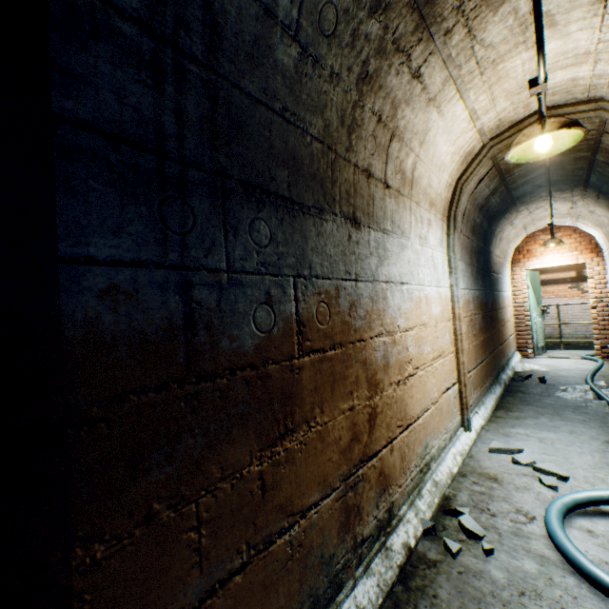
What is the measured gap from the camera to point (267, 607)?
1054mm

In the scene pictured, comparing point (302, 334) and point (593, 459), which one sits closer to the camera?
point (302, 334)

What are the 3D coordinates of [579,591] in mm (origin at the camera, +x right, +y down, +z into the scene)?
(1333, 1393, 1479)

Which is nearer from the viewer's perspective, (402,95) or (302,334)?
(302,334)

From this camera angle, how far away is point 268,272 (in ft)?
3.85

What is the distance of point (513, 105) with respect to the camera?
2.55 meters

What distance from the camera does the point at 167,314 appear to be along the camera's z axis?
86 centimetres

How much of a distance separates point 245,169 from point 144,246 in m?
0.50

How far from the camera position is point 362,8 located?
4.60 feet

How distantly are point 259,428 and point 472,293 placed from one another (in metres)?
3.82

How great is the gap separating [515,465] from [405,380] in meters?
1.51

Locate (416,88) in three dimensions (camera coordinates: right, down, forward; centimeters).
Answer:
(71, -138, 194)

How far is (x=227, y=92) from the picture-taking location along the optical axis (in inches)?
42.0

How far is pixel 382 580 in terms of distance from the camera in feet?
5.02

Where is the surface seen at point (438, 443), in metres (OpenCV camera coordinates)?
(1.11, 1.16, 2.54)

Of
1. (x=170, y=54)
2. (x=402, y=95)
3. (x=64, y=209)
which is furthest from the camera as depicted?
(x=402, y=95)

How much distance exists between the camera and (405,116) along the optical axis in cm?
203

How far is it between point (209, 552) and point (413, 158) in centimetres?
257

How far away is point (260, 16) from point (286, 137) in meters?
0.40

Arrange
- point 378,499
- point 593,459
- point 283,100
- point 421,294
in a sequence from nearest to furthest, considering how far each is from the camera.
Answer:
point 283,100, point 378,499, point 421,294, point 593,459

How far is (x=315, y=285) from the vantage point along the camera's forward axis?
1.40 meters

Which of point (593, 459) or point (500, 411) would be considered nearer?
point (593, 459)

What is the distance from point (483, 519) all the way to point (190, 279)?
7.88 ft
